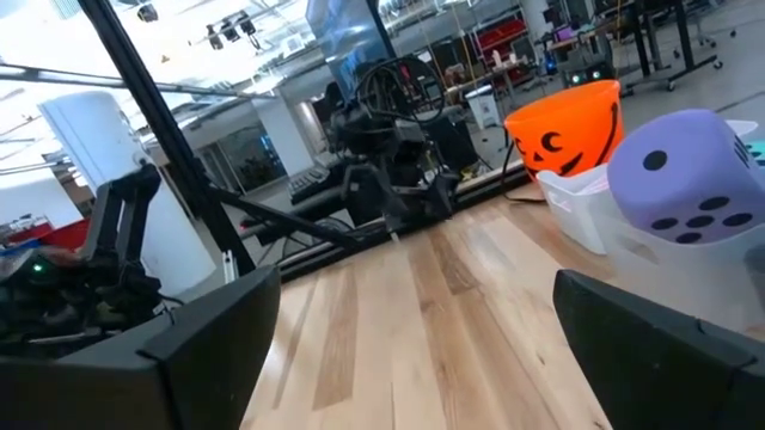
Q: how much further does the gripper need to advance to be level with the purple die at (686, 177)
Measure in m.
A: 0.178 meters
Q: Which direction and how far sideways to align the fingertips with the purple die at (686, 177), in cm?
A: right: 21.1 centimeters
